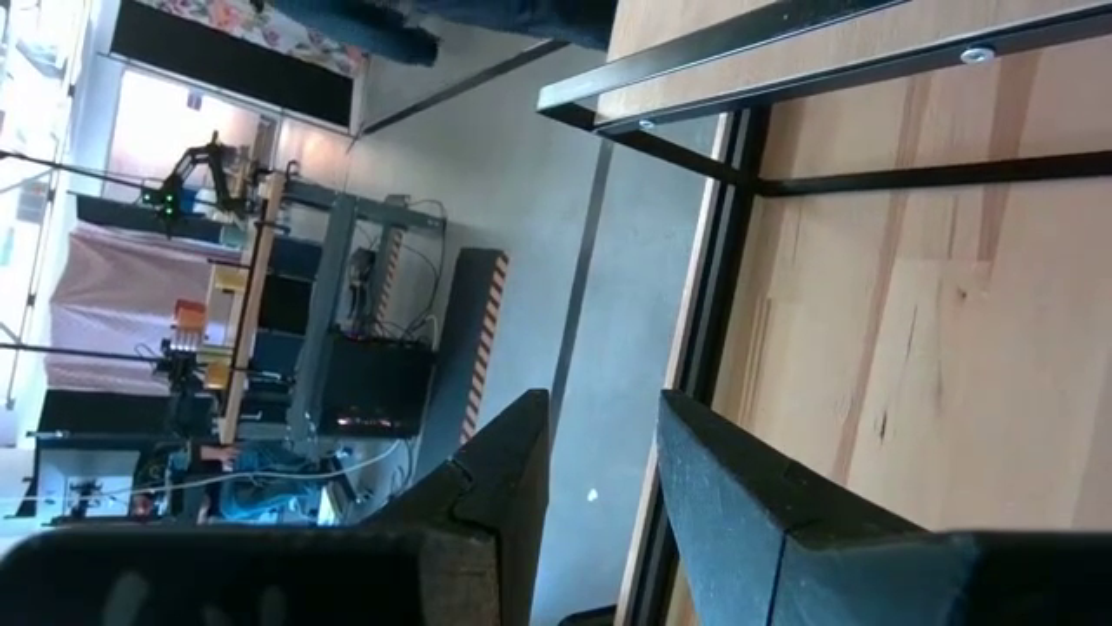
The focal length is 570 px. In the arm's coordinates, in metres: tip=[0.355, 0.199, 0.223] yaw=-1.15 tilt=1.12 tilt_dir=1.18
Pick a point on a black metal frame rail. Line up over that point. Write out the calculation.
Black metal frame rail: at (716, 44)
Where the gripper would land: (1043, 474)
Offset right in the picture ≈ 0.004 m
Offset up in the picture ≈ 0.119 m
Picture right, in the arm's axes = (cos(yaw), sin(yaw)) = (cos(-1.15), sin(-1.15)) = (0.408, -0.913)
Picture up, in the arm's axes = (-sin(yaw), cos(yaw)) = (0.913, 0.408)
Move = offset right · picture right + offset up · picture up = 0.004 · (0.408, -0.913) + 0.119 · (0.913, 0.408) = (0.110, 0.045) m
Goal = tip + move = (0.355, 0.199) + (0.110, 0.045) = (0.465, 0.244) m
Distance to move = √(0.110² + 0.045²) = 0.119 m
Already lined up (within 0.02 m)? 0.119 ≥ 0.02, so no
